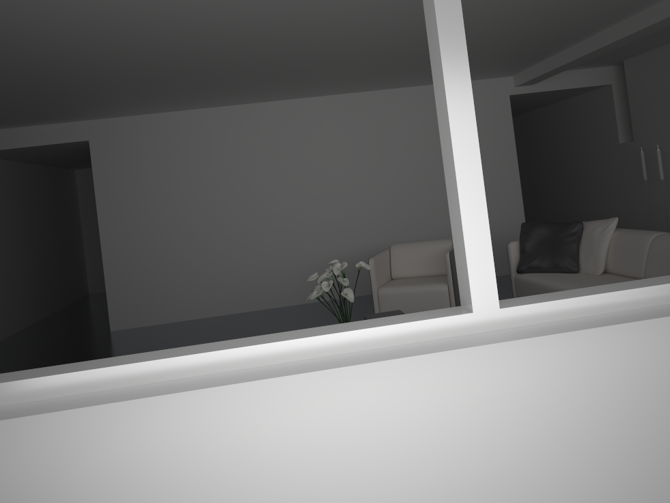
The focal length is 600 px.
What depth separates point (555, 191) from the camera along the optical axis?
969 cm

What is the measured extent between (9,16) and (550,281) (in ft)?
13.9

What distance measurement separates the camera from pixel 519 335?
169 cm

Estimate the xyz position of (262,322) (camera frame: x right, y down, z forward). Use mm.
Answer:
(-786, 758, 6673)

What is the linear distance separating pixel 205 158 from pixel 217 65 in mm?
2303

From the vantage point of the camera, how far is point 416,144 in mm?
7430

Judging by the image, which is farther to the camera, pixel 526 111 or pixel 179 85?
pixel 526 111

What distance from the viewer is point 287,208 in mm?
7326

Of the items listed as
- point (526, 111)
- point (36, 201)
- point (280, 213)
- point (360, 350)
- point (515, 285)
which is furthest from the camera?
point (526, 111)

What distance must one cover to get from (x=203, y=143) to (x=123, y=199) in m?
1.15

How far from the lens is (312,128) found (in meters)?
7.27

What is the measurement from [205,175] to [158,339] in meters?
1.98

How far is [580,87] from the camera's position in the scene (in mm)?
7620

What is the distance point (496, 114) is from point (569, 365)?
233 inches

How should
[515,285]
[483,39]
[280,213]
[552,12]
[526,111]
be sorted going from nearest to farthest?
[552,12]
[483,39]
[515,285]
[280,213]
[526,111]

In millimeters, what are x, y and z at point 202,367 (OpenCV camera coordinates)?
(-360, 311, 1685)

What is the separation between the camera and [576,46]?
591cm

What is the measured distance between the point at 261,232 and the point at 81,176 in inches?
207

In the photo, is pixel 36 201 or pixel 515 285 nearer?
pixel 515 285

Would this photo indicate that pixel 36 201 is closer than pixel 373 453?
No

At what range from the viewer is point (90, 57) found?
13.9ft

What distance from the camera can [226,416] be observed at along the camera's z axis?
2024 mm

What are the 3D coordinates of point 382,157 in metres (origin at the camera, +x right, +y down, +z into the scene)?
(0.59, -1.17, 7.40)
